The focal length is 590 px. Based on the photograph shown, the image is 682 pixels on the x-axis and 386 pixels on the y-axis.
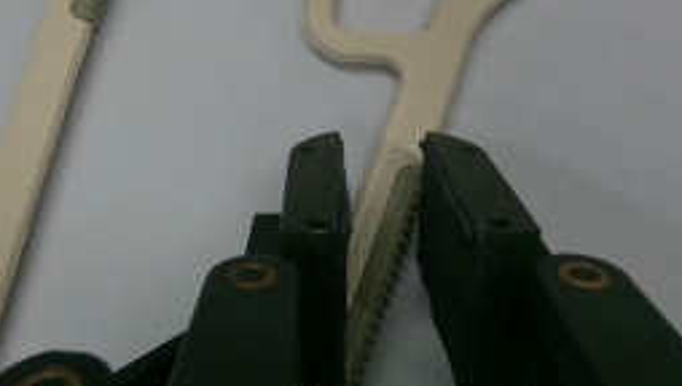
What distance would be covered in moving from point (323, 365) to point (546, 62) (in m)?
0.078

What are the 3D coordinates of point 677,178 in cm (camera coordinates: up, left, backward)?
(0.3, -6.3, -11.1)

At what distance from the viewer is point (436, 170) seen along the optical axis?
8.5 centimetres

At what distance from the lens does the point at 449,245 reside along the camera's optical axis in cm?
7.9

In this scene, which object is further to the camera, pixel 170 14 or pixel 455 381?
pixel 170 14

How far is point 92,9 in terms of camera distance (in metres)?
0.128

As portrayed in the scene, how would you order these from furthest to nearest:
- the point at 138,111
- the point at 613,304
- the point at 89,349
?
1. the point at 138,111
2. the point at 89,349
3. the point at 613,304

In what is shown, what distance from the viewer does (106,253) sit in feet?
0.366

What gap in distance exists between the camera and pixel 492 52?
12.0cm

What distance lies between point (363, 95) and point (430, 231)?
4.2 cm

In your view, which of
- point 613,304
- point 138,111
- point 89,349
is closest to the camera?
point 613,304

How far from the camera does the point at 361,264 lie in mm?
93

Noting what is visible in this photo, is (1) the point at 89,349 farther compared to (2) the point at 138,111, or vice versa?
(2) the point at 138,111

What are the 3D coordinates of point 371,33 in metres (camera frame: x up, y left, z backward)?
(0.034, -0.006, -0.121)

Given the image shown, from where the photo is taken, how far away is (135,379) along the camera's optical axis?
0.063 metres

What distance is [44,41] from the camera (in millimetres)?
126

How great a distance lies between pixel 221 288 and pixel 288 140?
2.19 inches

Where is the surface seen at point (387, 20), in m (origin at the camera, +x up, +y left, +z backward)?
(0.037, -0.010, -0.123)

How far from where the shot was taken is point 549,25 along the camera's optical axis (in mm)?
121

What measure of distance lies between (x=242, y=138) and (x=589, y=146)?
0.068 meters

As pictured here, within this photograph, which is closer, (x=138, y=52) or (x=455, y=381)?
(x=455, y=381)

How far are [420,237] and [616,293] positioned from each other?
32mm
